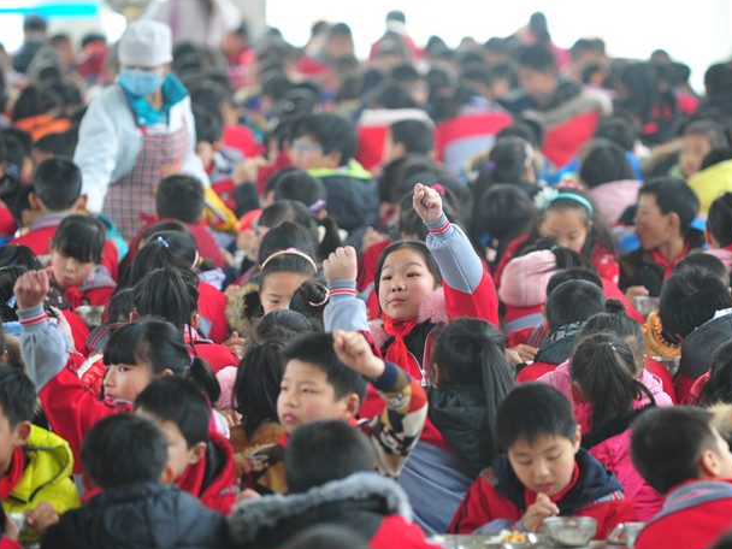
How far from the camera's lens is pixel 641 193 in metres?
10.1

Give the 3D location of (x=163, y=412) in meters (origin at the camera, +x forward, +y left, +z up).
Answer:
(5.23, 0.43, -0.29)

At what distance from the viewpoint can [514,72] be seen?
20.4 meters

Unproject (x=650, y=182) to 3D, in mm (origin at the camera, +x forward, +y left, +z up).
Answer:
(10000, -1145, 370)

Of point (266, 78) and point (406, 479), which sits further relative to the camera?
point (266, 78)

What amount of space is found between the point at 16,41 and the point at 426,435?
74.8 ft

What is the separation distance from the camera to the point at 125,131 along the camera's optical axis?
11.2 metres

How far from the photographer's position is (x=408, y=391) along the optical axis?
17.2 ft

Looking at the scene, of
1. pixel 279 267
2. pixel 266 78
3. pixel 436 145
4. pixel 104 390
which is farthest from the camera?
pixel 266 78

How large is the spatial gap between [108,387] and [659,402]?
1.38 m

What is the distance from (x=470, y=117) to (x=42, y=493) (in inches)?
401

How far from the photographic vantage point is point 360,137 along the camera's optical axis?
15.4 m

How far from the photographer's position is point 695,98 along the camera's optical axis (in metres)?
19.3

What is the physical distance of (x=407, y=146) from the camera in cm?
1370

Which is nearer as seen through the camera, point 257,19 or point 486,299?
point 486,299

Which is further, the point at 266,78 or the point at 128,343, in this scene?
the point at 266,78

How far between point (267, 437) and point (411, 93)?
11.7 m

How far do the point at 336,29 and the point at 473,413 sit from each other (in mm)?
17641

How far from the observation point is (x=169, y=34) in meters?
11.9

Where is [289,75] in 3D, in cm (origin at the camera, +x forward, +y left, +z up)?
(2192, 67, 175)

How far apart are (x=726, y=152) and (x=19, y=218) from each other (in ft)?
11.7

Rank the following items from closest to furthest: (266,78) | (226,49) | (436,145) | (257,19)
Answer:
(436,145) → (266,78) → (226,49) → (257,19)

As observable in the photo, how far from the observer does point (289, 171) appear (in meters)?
11.3
